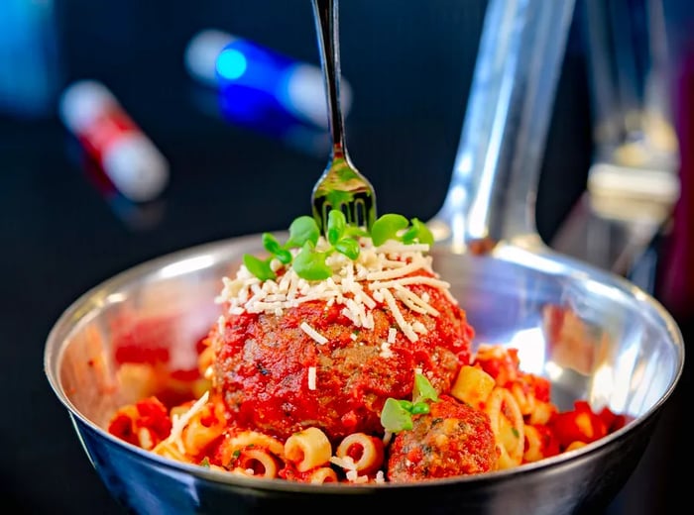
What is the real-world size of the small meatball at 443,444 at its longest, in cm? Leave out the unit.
3.7
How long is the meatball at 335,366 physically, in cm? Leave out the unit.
9.4
